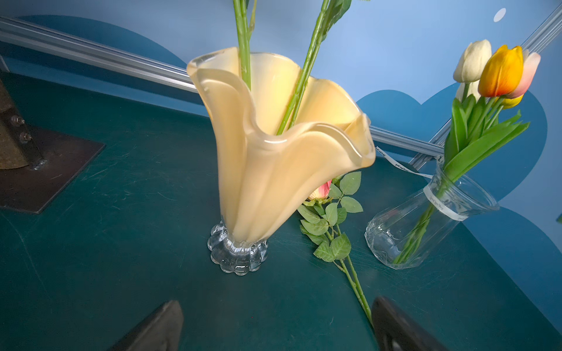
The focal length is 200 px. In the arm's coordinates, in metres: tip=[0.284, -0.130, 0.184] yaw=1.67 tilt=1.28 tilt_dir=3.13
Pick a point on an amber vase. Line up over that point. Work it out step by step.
Amber vase: pixel (273, 170)
Where the gripper would land: below the image
Offset right in the image: about -0.007 m
Offset up in the image: about 0.072 m
Image right, in the arm's axes = (cos(yaw), sin(yaw)) = (cos(1.67), sin(1.67)) = (-0.099, 0.995)
Image up, in the arm's axes = (-sin(yaw), cos(yaw)) = (-0.995, -0.099)
Move = offset right * image right + offset up * image up = -0.007 * (-0.099, 0.995) + 0.072 * (-0.995, -0.099) = (-0.071, -0.014) m
Goal = tip + move = (0.284, -0.130) + (-0.071, -0.014) = (0.213, -0.144) m
Distance to move = sqrt((-0.071)^2 + (-0.014)^2) = 0.072 m
Already lined up (within 0.02 m)? 0.072 >= 0.02, so no
